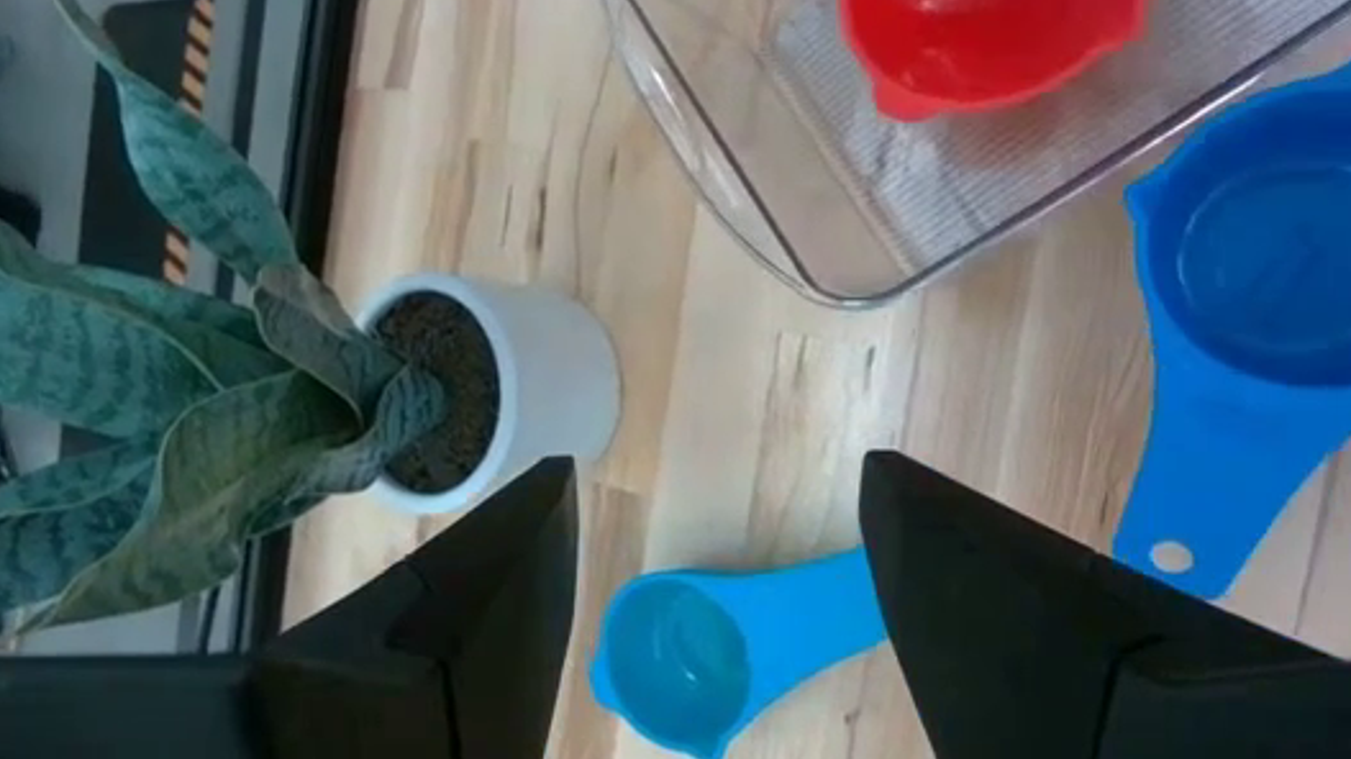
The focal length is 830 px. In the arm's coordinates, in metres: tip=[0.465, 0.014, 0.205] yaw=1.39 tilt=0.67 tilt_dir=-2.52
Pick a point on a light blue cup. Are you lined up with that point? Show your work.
Light blue cup: pixel (696, 644)
Going straight down, the gripper lands at: (968, 450)
Gap right in the picture: about -0.103 m
Gap up in the picture: about -0.077 m
Picture right, in the arm's axes = (cos(yaw), sin(yaw)) = (cos(1.39), sin(1.39)) = (0.180, 0.984)
Picture up, in the arm's axes = (-sin(yaw), cos(yaw)) = (-0.984, 0.180)
Move = gap right * picture right + gap up * picture up = -0.103 * (0.180, 0.984) + (-0.077) * (-0.984, 0.180) = (0.057, -0.115) m
Goal = tip + move = (0.465, 0.014) + (0.057, -0.115) = (0.522, -0.101) m
Length of the move = sqrt(0.057^2 + (-0.115)^2) = 0.128 m
Lined up (within 0.02 m)? 0.128 >= 0.02, so no
